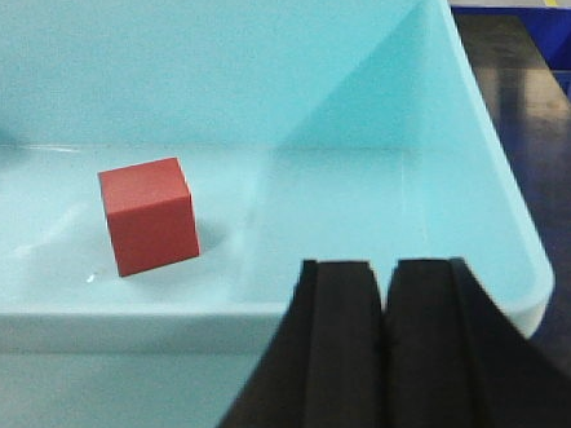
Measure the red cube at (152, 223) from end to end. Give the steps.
Physical size ≈ 4.8 cm
Endpoints: (139, 164), (162, 266)
Size in the image = √((162 − 139)² + (266 − 164)²) = 105 px
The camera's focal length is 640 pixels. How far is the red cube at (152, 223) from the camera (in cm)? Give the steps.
Distance = focal length × physical size ÷ size in the image = 640 × 4.8 ÷ 105 = 29.3 cm
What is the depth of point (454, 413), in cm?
7.7
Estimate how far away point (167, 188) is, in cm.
28.1
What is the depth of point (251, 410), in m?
0.078
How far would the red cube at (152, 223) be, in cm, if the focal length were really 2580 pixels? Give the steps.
Distance = focal length × physical size ÷ size in the image = 2580 × 4.8 ÷ 105 = 117.9 cm
